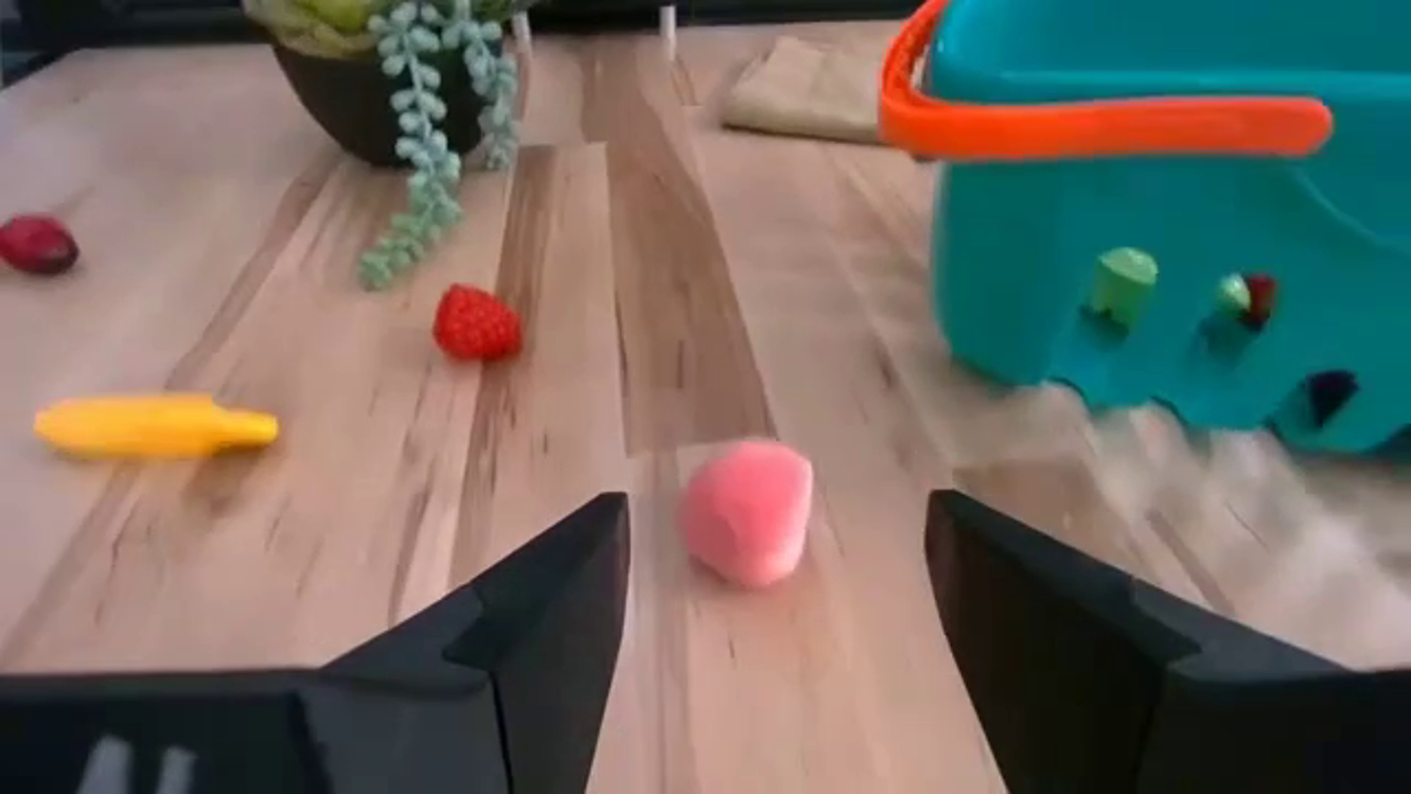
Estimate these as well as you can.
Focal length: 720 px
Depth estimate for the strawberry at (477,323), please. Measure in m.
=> Estimated at 0.222 m.
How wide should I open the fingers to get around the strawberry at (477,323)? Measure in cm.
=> Probably around 2.5 cm.
